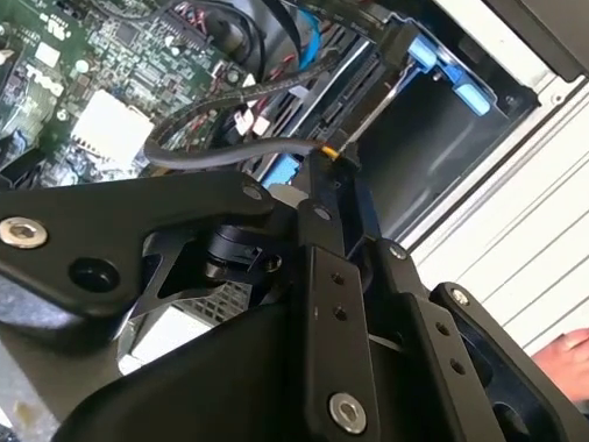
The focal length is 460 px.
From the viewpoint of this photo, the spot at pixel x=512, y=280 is 16 inches away.
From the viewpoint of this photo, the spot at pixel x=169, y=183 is 4 inches away.
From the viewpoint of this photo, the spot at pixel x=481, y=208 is 15 inches away.
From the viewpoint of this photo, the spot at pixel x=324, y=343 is 3 inches away.
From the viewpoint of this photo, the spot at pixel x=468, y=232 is 15 inches away.
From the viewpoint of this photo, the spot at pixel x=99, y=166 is 14 inches away.
